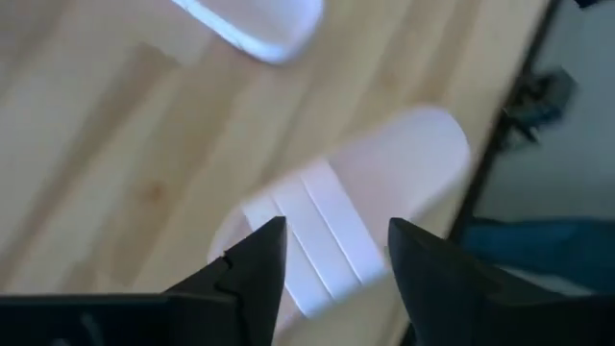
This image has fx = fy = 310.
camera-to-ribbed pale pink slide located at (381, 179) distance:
27.4 centimetres
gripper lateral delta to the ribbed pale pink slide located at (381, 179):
5.1 centimetres right
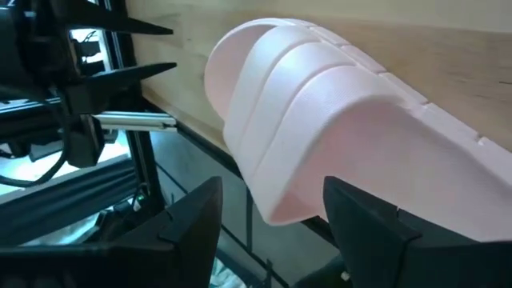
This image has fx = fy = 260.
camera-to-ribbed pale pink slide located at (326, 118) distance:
11.6 centimetres
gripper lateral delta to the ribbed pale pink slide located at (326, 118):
2.1 centimetres right
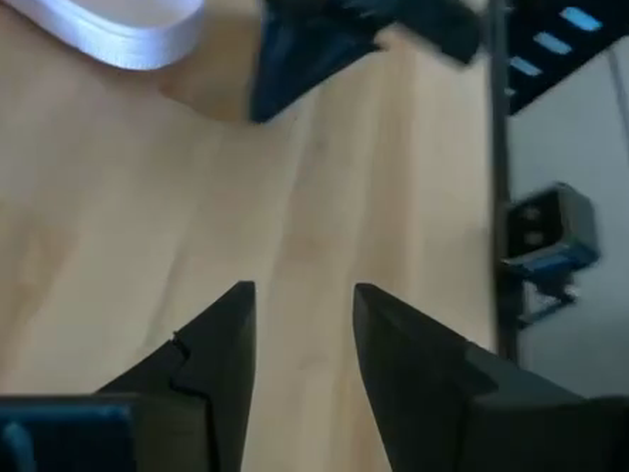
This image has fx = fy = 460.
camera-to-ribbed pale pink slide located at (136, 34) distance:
23.3 centimetres
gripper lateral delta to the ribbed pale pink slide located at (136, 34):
7.6 centimetres left
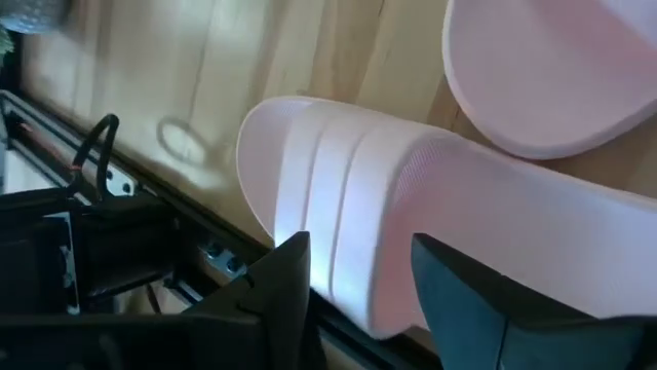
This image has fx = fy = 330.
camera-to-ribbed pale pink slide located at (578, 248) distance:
13.5 centimetres
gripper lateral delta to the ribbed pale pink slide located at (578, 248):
9.1 centimetres right
